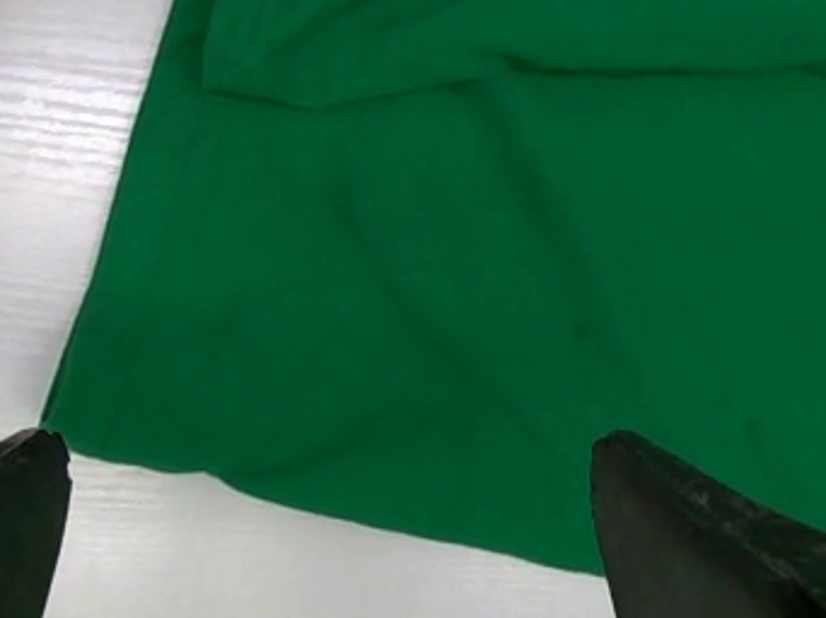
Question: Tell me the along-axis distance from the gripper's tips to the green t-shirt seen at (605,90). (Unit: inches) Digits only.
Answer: 7.4

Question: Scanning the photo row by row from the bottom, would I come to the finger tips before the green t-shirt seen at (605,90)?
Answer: yes

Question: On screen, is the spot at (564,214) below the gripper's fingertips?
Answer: no

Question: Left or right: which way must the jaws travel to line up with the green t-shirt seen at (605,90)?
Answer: right

